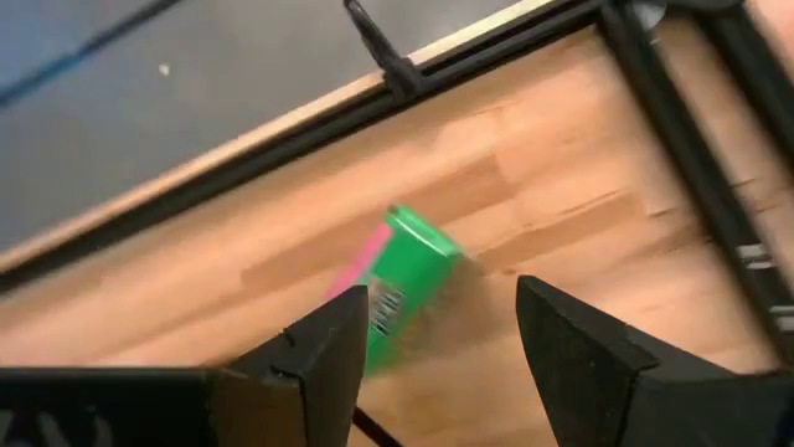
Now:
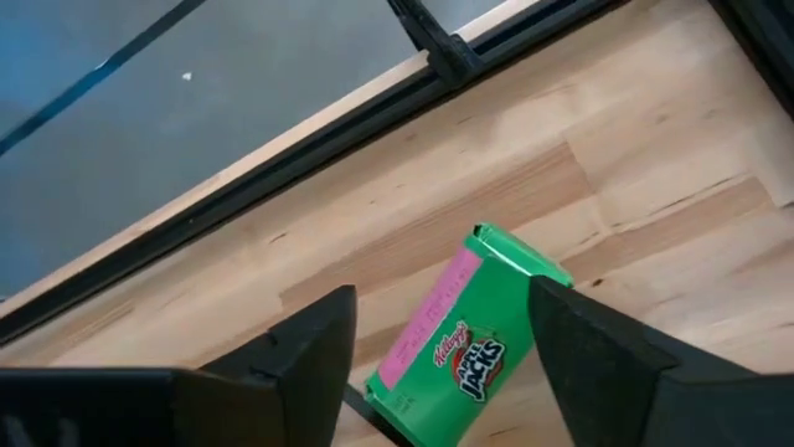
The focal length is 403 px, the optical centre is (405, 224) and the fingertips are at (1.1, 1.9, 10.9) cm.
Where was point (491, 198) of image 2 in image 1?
[430, 196]
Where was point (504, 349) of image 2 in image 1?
[404, 298]
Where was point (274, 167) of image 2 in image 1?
[246, 157]
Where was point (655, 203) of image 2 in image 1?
[558, 208]
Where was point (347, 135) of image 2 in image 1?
[310, 137]
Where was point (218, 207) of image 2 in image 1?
[189, 191]
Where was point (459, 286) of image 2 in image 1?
[378, 252]
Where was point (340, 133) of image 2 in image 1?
[303, 134]
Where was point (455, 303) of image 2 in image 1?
[374, 264]
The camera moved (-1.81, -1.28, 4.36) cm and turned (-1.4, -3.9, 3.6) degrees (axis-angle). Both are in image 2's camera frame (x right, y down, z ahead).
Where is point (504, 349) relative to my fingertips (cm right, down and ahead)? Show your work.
In image 1: (404, 298)
Lens distortion: small
With the camera's turn undone = (404, 298) rotated by (1.4, 3.9, -3.6) degrees = (436, 287)
Shift in x = 436 − 504 = -68 px
Pixels from centre = 436 − 405 = 31 px
Depth = (focal length × move right − pixels from centre × move ahead) / shift = (403 × (-1.81) − 31 × 4.36) / (-68) = (-729.43 − 135.16) / (-68) = -864.59 / (-68) = 12.7 cm
Right of the camera = (x − centre x) × depth / focal length = (504 − 405) × 12.7 / 403 = 3.1 cm
Down from the camera = (y − centre y) × depth / focal length = (349 − 224) × 12.7 / 403 = 3.9 cm
Offset = (right, down, depth) − fingertips = (3.1, 3.9, 12.7) − (1.1, 1.9, 10.9) = (2.0, 2.0, 1.8) cm
Would the fingertips close on that exact spot? no
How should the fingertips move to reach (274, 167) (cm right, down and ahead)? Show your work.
In image 1: (246, 157)
Lens distortion: small
With the camera's turn undone = (246, 157) rotated by (1.4, 3.9, -3.6) degrees = (272, 158)
Shift in y = 158 − 167 = -9 px, too small to triangulate
Depth by eye ≈ 29.8 cm
Right of the camera = (x − centre x) × depth / focal length = (274 − 405) × 29.8 / 403 = -9.7 cm
Down from the camera = (y − centre y) × depth / focal length = (167 − 224) × 29.8 / 403 = -4.2 cm
Offset = (right, down, depth) − fingertips = (-9.7, -4.2, 29.8) − (1.1, 1.9, 10.9) = (-10.8, -6.1, 18.9) cm
Would the fingertips close on that exact spot? no
